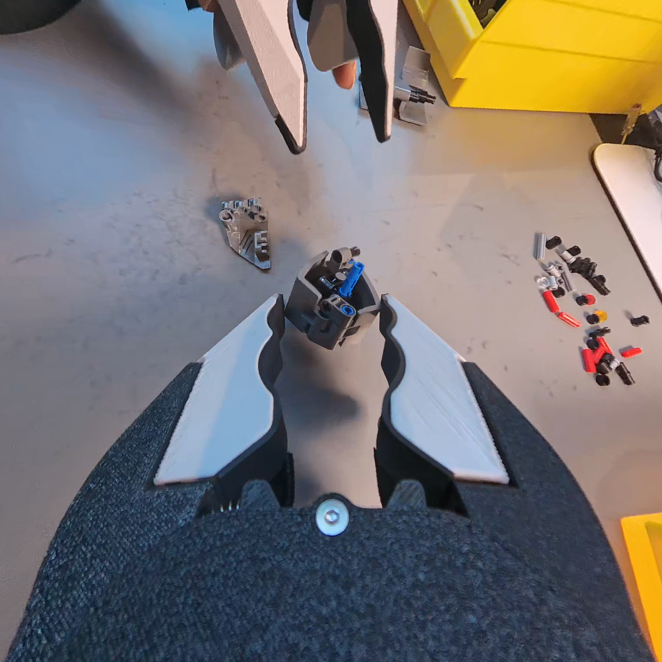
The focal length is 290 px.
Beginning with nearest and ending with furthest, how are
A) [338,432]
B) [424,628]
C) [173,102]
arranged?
[424,628], [338,432], [173,102]

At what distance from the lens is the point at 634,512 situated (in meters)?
0.18

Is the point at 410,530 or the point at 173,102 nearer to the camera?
the point at 410,530

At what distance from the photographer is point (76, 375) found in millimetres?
135

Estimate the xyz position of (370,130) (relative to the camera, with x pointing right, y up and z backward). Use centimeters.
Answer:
(3.0, 15.1, -21.9)

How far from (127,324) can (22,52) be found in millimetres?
180

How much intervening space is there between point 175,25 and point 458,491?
315mm

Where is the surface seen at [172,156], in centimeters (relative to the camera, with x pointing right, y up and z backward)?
(-9.4, 10.5, -17.6)

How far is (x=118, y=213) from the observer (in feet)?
0.52

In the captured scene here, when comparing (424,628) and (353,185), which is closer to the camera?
(424,628)

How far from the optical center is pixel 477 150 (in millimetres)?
241

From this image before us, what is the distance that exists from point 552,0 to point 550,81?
8.0 centimetres

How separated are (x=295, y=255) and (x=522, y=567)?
0.533 ft

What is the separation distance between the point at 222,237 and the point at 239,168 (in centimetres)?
5.2

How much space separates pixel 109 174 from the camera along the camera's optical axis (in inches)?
6.45

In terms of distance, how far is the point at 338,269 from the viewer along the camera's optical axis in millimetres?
139

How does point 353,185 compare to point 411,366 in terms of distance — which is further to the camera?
point 353,185

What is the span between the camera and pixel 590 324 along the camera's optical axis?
214 mm

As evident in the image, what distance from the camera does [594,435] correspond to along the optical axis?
188mm

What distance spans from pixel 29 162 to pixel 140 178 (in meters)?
0.05

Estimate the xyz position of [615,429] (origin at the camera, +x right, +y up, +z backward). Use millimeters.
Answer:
(188, -65, -193)

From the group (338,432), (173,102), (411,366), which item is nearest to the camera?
(411,366)

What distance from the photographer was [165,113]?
183 mm
